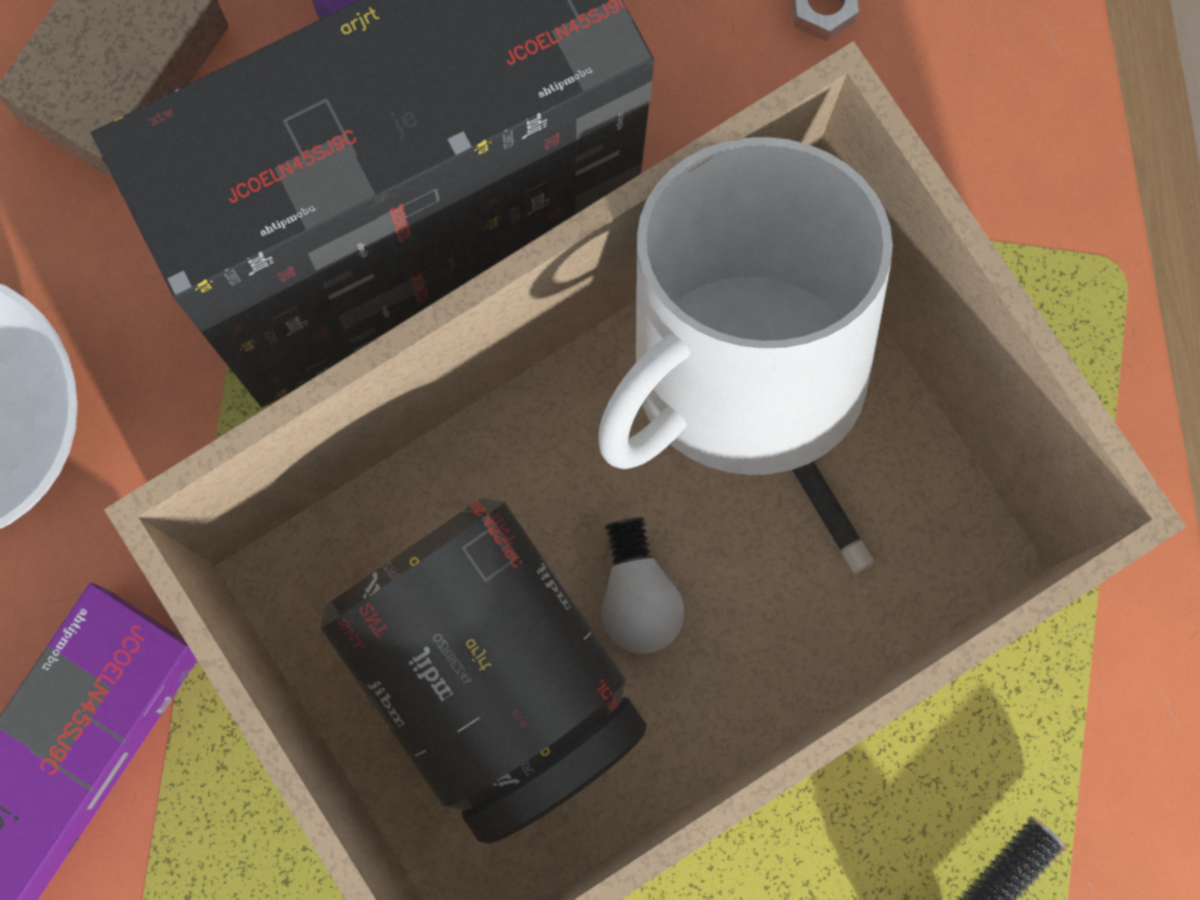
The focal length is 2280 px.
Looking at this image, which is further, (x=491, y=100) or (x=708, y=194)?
(x=708, y=194)

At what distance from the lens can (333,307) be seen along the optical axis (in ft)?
2.745

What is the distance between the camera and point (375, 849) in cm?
84.0

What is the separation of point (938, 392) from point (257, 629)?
29.1 cm

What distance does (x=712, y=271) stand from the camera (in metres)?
0.841

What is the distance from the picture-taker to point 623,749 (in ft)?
2.645

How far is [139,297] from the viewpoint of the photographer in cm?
94.0

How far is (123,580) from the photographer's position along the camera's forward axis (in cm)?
92.3

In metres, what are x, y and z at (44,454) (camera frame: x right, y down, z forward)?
(-0.224, 0.002, 0.916)

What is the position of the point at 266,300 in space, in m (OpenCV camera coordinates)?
(-0.115, -0.051, 0.782)

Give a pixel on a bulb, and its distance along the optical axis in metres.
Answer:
[638,593], 0.890 metres

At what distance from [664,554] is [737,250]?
0.149 meters

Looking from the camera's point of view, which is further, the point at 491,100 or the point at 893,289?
the point at 893,289

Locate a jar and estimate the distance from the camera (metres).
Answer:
(485, 671), 0.791 metres

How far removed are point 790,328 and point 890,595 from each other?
0.468 feet

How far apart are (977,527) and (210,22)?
0.376 m

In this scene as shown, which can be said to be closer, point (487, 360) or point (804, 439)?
point (804, 439)

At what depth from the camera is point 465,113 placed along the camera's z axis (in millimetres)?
736

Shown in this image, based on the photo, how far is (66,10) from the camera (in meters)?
0.916
